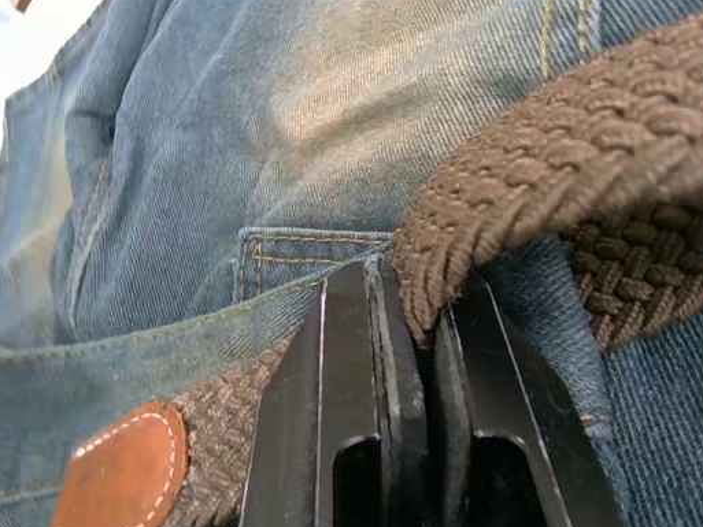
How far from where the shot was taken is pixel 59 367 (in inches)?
5.89

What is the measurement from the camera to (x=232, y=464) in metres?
0.091

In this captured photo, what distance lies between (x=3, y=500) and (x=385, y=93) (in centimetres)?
15.0

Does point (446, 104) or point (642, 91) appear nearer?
point (642, 91)

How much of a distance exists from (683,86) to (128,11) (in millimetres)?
243

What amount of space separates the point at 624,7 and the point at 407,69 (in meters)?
0.045

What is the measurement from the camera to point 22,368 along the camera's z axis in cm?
15.8

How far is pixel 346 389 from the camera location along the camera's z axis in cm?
6.2

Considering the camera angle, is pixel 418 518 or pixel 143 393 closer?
pixel 418 518

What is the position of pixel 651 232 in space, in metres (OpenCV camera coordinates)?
(0.043, -0.005, 0.076)

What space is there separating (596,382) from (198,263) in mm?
104

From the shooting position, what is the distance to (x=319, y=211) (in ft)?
0.381

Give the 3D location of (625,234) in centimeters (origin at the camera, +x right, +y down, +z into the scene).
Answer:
(4.0, -0.4, 7.8)

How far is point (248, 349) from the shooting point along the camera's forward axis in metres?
0.116

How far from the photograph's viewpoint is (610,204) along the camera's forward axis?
6.0cm

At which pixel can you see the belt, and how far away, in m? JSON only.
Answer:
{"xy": [592, 148], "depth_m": 0.060}

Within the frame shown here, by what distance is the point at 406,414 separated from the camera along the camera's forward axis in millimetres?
60

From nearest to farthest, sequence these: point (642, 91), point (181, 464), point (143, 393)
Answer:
point (642, 91)
point (181, 464)
point (143, 393)
